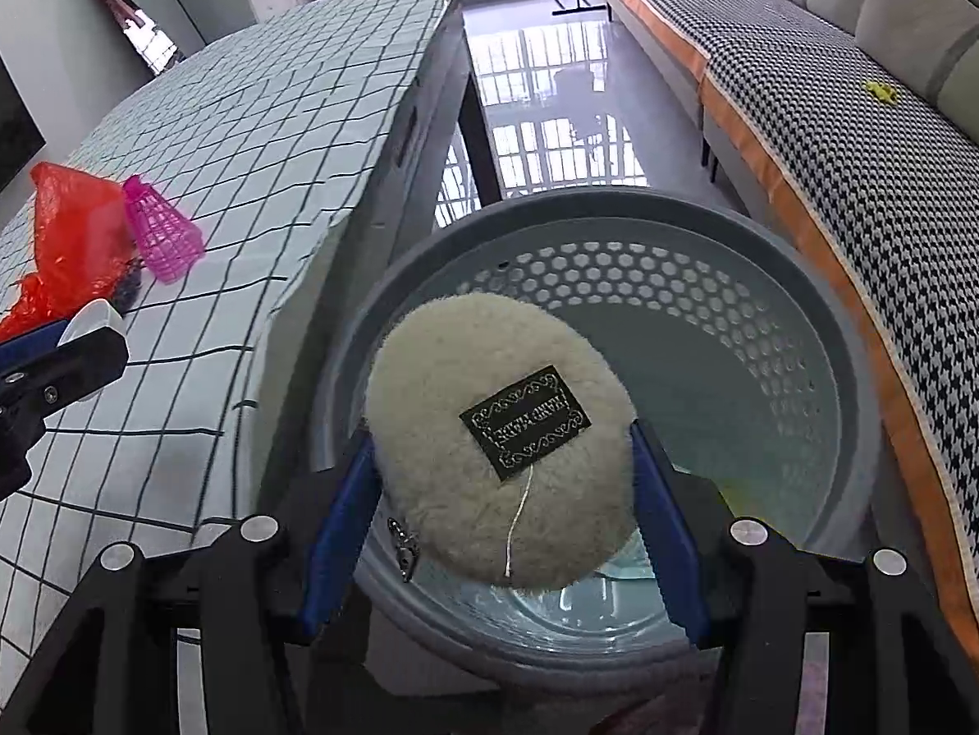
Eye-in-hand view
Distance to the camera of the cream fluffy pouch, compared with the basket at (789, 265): closer.
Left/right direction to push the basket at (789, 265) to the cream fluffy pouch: left.
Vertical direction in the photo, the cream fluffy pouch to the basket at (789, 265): up.
